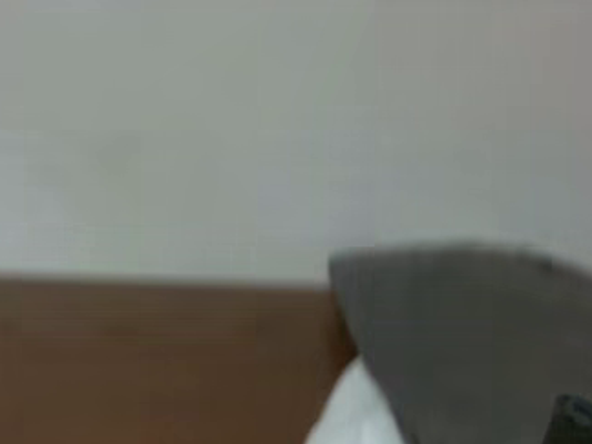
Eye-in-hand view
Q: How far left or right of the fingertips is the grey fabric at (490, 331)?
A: The side offset from the fingertips to the grey fabric at (490, 331) works out to 16.9 cm to the right.
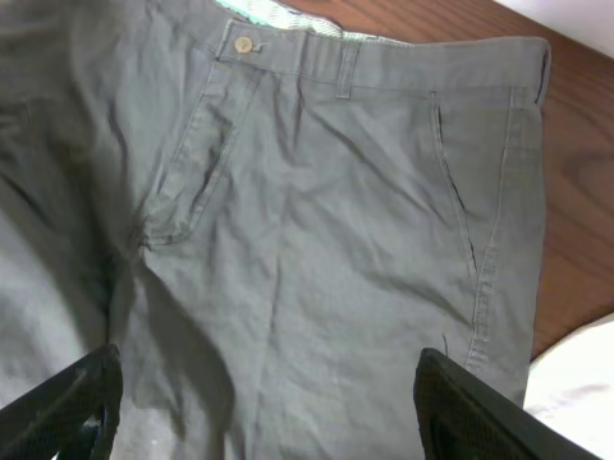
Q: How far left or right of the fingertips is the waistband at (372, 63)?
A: The side offset from the fingertips to the waistband at (372, 63) works out to 8.4 cm to the right.
